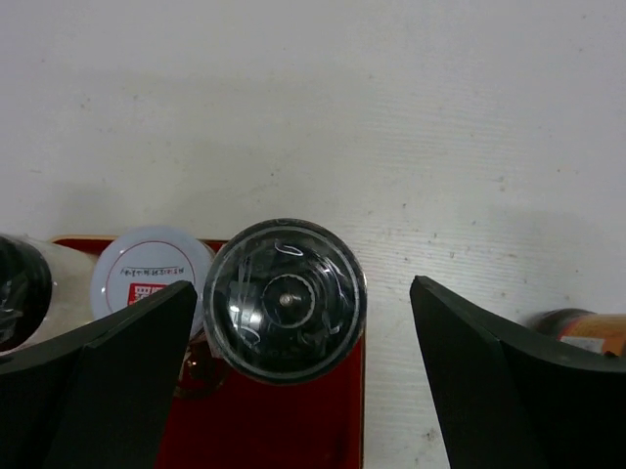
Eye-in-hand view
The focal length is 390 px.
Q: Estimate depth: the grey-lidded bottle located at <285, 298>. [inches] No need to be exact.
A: 6 inches
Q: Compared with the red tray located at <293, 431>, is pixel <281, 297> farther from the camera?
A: nope
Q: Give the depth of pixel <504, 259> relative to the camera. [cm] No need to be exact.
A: 28 centimeters
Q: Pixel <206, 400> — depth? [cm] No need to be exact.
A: 26 centimeters
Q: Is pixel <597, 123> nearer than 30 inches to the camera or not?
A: yep
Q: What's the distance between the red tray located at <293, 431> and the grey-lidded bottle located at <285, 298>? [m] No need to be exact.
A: 0.16 meters
